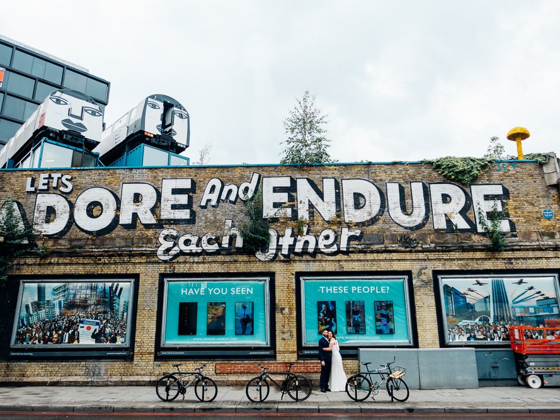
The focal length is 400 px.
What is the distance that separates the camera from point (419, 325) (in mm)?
13461

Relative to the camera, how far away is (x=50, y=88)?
44.1 meters

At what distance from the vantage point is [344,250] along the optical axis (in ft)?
46.5

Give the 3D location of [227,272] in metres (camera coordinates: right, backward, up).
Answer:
(-1.85, -14.03, -2.20)

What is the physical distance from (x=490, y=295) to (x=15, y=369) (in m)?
16.0

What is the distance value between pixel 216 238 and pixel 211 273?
1238mm

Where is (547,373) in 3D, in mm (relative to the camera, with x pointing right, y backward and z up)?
(7965, -12181, -4877)

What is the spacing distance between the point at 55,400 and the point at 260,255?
23.7ft

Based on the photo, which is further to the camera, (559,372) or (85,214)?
(85,214)

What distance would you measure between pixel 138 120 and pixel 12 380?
12.3 metres

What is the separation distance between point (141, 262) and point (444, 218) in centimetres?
1088

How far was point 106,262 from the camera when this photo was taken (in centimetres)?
1408

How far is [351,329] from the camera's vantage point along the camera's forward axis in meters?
13.6

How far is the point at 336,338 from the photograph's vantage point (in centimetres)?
1350

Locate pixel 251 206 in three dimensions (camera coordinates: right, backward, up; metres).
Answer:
(-1.03, -14.50, 0.11)

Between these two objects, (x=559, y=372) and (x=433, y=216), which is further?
(x=433, y=216)

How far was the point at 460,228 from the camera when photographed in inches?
569

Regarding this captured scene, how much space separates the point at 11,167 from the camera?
69.3ft

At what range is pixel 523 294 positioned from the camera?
13.8m

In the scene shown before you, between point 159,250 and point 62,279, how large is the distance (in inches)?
138
